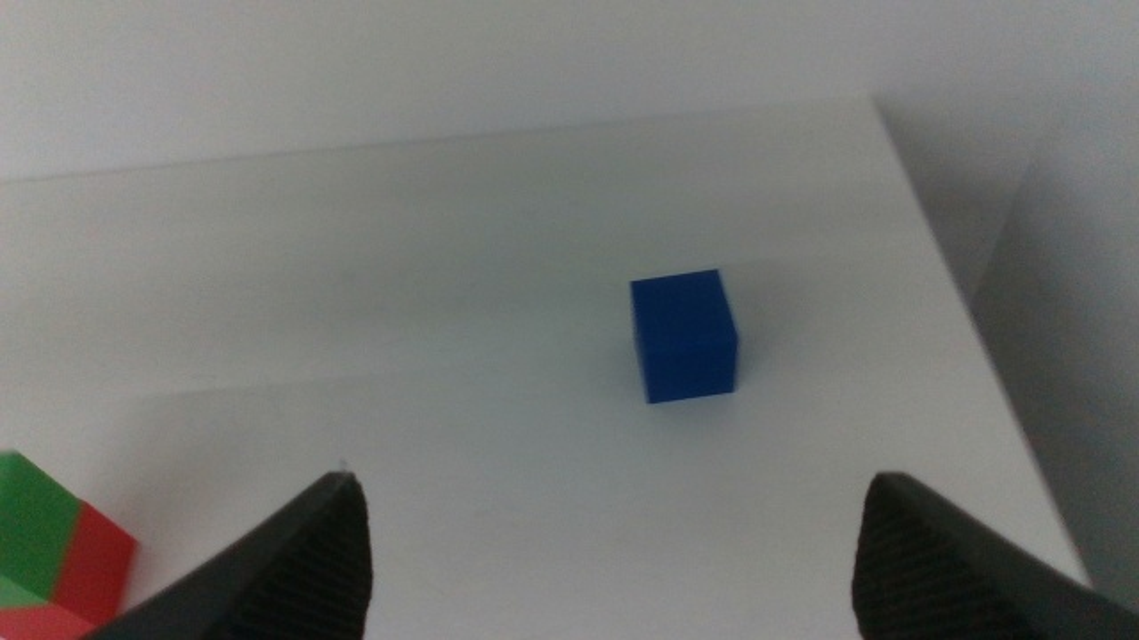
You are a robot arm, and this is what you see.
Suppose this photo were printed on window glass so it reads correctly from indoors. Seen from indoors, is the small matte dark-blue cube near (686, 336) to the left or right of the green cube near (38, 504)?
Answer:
right
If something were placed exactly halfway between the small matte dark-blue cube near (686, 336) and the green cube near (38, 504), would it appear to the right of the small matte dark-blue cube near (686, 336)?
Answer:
no
